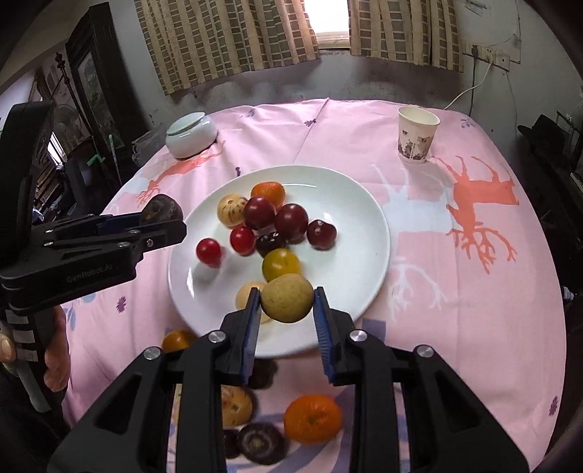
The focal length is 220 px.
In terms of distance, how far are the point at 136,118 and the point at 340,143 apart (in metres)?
1.629

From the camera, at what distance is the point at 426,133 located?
264 mm

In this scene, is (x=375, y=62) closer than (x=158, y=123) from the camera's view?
Yes

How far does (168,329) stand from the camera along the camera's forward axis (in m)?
0.224

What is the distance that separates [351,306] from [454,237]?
0.158 metres

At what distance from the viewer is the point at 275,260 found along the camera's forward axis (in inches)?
8.24

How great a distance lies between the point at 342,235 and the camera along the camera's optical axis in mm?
253

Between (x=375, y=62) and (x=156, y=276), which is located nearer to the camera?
(x=156, y=276)

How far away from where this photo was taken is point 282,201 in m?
0.287

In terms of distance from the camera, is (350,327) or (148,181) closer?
(350,327)

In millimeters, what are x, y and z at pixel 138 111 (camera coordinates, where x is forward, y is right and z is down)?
(1184, -1112, -931)

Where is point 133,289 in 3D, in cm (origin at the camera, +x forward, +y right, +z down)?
(27.0, -23.1, 7.7)

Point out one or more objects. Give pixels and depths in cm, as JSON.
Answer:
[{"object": "orange", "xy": [312, 418], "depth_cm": 12.1}, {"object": "small yellow-green fruit", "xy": [287, 297], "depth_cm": 11.0}]

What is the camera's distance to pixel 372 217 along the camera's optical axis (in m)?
0.237

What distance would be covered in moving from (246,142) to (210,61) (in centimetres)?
86.7

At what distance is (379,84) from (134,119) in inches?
63.35

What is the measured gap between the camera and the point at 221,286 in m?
0.244

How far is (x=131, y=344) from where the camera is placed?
214 millimetres
